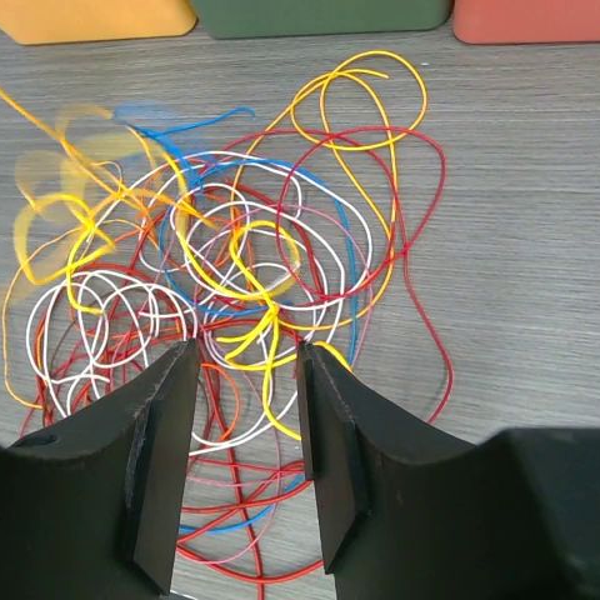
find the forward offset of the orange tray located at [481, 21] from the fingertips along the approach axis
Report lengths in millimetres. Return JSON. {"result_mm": 239}
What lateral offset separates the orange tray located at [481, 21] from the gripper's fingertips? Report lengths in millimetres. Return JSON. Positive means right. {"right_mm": 139}
